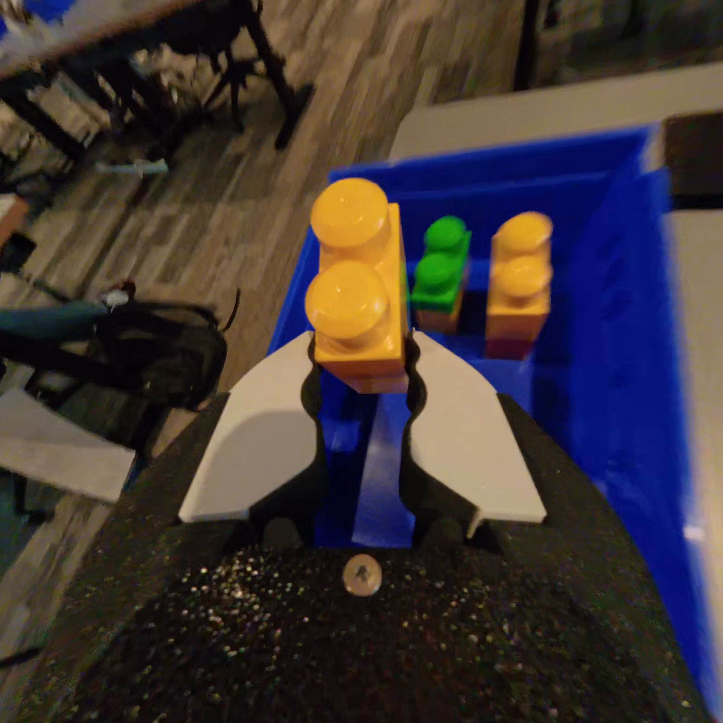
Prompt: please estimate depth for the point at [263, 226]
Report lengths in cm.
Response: 167.4

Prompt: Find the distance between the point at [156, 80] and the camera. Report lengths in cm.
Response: 230.8

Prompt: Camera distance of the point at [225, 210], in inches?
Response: 72.2

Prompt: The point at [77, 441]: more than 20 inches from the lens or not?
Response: yes

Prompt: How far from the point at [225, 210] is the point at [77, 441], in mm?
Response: 1376

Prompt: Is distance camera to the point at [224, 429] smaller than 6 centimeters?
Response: no

